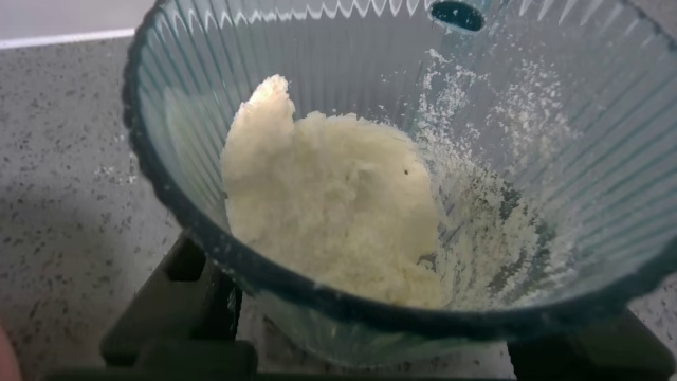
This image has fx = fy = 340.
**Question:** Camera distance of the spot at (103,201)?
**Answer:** about 15.4 centimeters

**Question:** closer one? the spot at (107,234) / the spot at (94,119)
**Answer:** the spot at (107,234)

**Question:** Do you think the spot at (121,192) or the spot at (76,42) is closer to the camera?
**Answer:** the spot at (121,192)

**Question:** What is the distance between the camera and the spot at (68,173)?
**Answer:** about 15.9 centimeters

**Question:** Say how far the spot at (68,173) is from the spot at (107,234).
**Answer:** about 4.1 centimeters

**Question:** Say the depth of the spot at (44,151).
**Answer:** about 16.4 centimeters

